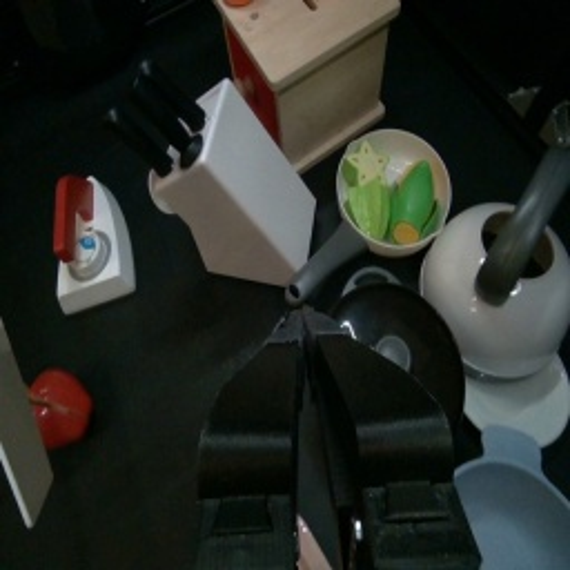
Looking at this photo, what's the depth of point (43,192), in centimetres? 45.9 centimetres
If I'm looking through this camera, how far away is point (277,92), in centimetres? 33.5 centimetres
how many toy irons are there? Just one.
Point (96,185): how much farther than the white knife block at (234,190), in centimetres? 12.7 centimetres
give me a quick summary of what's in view A black gripper is over a dark surface with toy kitchen items, including a knife block, an iron, a kettle, pans and some play food.
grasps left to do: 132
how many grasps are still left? There are 132 grasps left to do.
